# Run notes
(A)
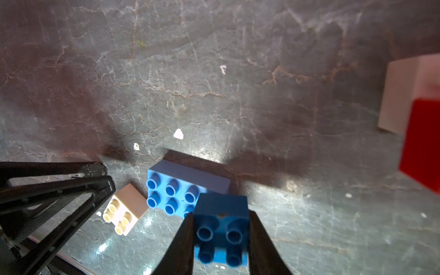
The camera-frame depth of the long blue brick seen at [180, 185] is 117 mm.
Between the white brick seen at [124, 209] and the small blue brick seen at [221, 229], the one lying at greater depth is the white brick.
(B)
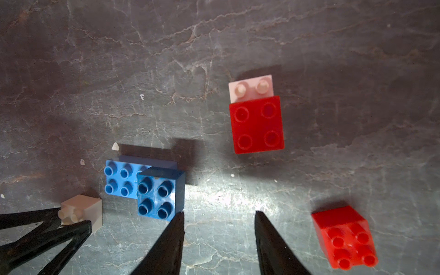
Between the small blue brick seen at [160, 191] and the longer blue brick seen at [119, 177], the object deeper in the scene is the longer blue brick.
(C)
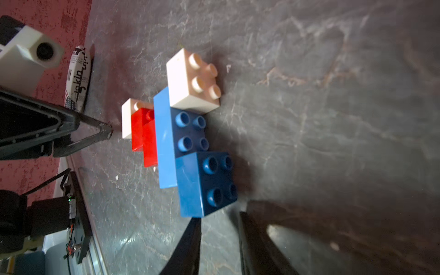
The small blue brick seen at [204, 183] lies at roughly 85 mm from the camera.
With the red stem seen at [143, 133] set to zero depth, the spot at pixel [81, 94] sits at 231 mm.
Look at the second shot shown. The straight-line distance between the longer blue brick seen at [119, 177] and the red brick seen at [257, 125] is 132 mm.
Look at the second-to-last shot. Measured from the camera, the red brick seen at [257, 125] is 97 mm away.
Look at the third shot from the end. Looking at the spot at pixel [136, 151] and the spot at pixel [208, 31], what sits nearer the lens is the spot at pixel [208, 31].
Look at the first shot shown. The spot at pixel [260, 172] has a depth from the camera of 115 mm.
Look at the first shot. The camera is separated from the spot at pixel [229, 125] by 113 mm.
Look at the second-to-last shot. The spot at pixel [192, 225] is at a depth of 159 mm.
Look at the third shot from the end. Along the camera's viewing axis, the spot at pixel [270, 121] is 104 mm out.
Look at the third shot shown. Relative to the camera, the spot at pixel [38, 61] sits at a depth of 179 mm.
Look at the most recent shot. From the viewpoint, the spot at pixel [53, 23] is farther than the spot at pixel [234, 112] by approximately 308 mm.
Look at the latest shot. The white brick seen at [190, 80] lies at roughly 98 mm from the camera.
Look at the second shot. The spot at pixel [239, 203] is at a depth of 147 mm.
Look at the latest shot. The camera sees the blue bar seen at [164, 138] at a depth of 105 mm.
